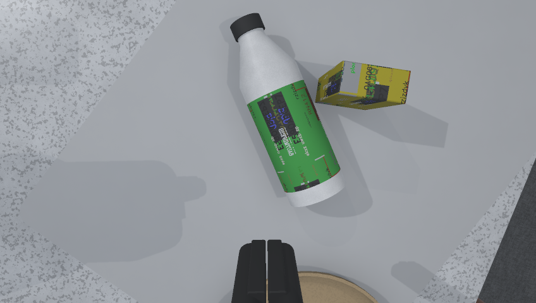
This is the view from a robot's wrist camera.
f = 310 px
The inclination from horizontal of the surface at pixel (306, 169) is 9°.
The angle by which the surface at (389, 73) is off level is 0°.
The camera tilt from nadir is 5°.
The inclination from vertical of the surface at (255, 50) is 63°.
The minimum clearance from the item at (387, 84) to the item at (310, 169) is 0.009 meters.
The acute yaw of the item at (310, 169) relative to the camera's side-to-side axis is 67°.
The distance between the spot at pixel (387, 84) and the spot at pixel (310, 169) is 0.093 meters.
